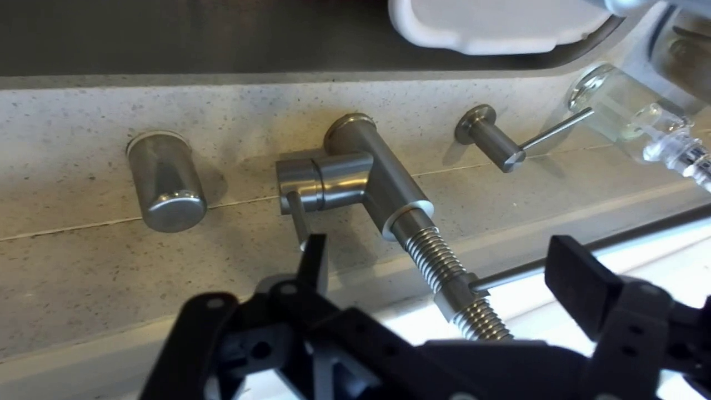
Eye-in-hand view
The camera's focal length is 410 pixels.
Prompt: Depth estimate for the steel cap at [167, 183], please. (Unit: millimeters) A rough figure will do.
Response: 277 mm.

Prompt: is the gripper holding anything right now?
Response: no, its jaws are open and there's nothing between them that it's gripping.

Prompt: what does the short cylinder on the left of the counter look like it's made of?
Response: it looks like brushed metal, probably stainless steel.

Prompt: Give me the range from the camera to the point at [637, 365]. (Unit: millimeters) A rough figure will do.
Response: 80 mm.

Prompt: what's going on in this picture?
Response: a black gripper is over a speckled kitchen counter by a dark sink, with a spring-necked faucet, a few other metal fixtures and a clear bottle around it.

